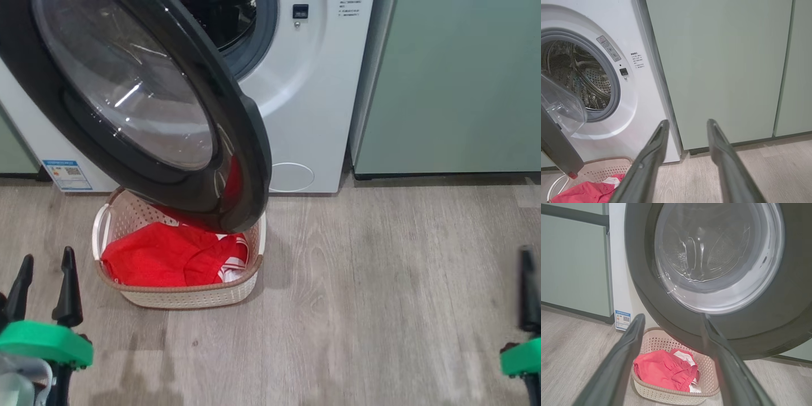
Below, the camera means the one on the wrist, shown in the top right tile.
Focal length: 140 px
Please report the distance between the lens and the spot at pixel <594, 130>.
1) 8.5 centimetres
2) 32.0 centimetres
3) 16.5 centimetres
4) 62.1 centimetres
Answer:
4) 62.1 centimetres
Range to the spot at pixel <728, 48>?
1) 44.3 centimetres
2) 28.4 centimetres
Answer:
1) 44.3 centimetres
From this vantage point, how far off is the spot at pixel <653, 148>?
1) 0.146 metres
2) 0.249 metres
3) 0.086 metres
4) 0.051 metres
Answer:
3) 0.086 metres
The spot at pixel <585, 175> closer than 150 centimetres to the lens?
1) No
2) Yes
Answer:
2) Yes
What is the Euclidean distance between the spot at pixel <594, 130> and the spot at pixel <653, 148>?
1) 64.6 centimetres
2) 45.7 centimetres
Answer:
1) 64.6 centimetres
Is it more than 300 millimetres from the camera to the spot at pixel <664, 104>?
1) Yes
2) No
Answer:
1) Yes
